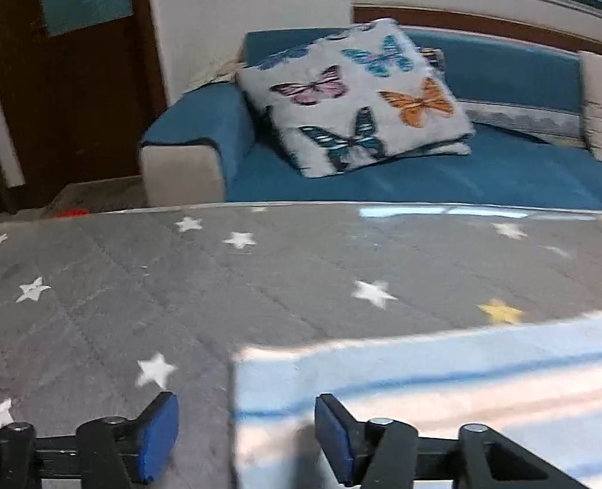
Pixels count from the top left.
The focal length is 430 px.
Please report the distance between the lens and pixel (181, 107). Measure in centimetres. About 111.7 centimetres.
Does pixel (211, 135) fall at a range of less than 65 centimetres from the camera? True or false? False.
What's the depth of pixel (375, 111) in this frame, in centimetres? Pixel (375, 111) sits about 119.5 centimetres away.
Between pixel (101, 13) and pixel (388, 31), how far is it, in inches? They're about 52.9 inches apart.
